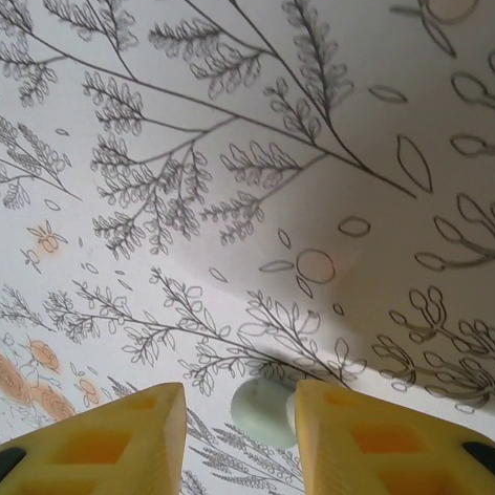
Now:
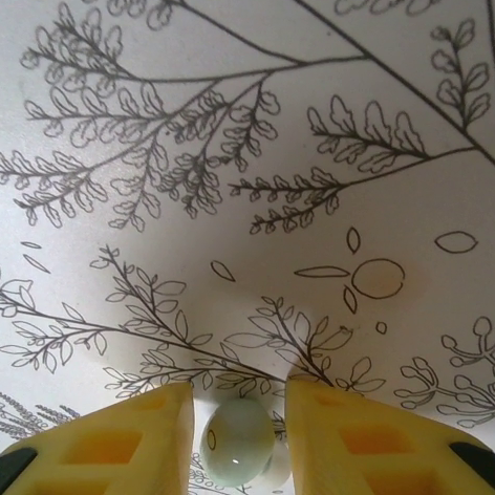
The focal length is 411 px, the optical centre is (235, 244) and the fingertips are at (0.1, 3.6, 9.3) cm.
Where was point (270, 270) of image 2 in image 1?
[244, 269]
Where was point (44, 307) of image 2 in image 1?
[136, 315]
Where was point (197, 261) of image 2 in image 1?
[201, 270]
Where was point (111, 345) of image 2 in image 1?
[177, 341]
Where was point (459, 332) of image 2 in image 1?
[402, 307]
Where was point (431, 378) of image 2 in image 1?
[403, 356]
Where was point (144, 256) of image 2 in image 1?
[173, 271]
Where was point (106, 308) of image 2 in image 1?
[166, 312]
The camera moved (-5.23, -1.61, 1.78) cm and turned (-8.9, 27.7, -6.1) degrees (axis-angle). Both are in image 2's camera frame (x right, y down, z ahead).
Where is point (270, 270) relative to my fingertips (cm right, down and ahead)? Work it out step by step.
Same point in image 1: (244, 269)
Lens distortion: small
With the camera's turn undone = (244, 269) rotated by (8.9, -27.7, 6.1) degrees = (31, 192)
Parallax in x = 31 - 270 = -239 px
Pixels from centre = 31 - 235 = -204 px
Depth = (focal length × move right - pixels from centre × move ahead) / parallax = (411 × (-5.23) - (-204) × 1.78) / (-239) = (-2149.53 - (-363.12)) / (-239) = -1786.41 / (-239) = 7.5 cm
Right of the camera = (x - centre x) × depth / focal length = (270 - 235) × 7.5 / 411 = 0.6 cm
Down from the camera = (y - centre y) × depth / focal length = (270 - 244) × 7.5 / 411 = 0.5 cm
Offset = (right, down, depth) - fingertips = (0.6, 0.5, 7.5) - (0.1, 3.6, 9.3) = (0.5, -3.1, -1.8) cm
Between the fingers? no
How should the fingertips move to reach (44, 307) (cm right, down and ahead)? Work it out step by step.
Same point in image 1: (136, 315)
Lens distortion: small
With the camera's turn undone = (136, 315) rotated by (8.9, -27.7, 6.1) degrees = (-128, 234)
Parallax in x = -128 - 44 = -172 px
Pixels from centre = -128 - 235 = -363 px
Depth = (focal length × move right - pixels from centre × move ahead) / parallax = (411 × (-5.23) - (-363) × 1.78) / (-172) = (-2149.53 - (-646.14)) / (-172) = -1503.39 / (-172) = 8.7 cm
Right of the camera = (x - centre x) × depth / focal length = (44 - 235) × 8.7 / 411 = -4.0 cm
Down from the camera = (y - centre y) × depth / focal length = (307 - 244) × 8.7 / 411 = 1.3 cm
Offset = (right, down, depth) - fingertips = (-4.0, 1.3, 8.7) - (0.1, 3.6, 9.3) = (-4.1, -2.3, -0.6) cm
Between the fingers? no
